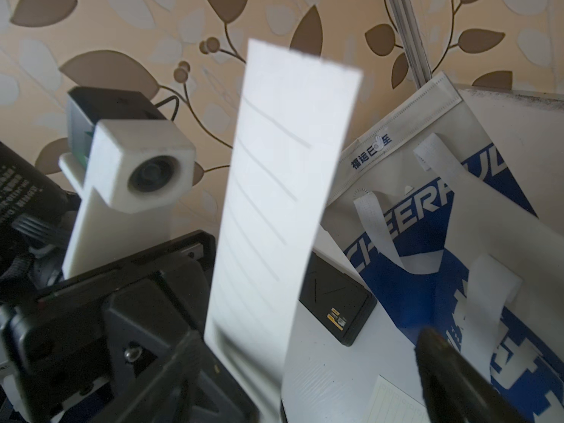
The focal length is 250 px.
Which would the camera see as farther away: pixel (x=139, y=368) or pixel (x=527, y=162)?
A: pixel (x=139, y=368)
B: pixel (x=527, y=162)
B
Need depth of pixel (x=2, y=198) from the camera.
A: 7 inches
B: 4 inches
A
Is pixel (x=539, y=27) less than 31 inches out from the lens?
A: No
B: Yes
B
What is the true 3D distance from pixel (x=139, y=368) to pixel (x=111, y=104)?
A: 5 inches
B: 9 inches
C: 17 inches
D: 32 inches
A
How far is pixel (x=539, y=27) located from pixel (x=527, y=162)?
A: 20 inches
B: 4 inches
C: 44 inches
D: 9 inches
D
What's the camera depth reading for pixel (x=532, y=173)?
A: 7 inches
B: 4 inches
C: 2 inches
D: 14 inches
D
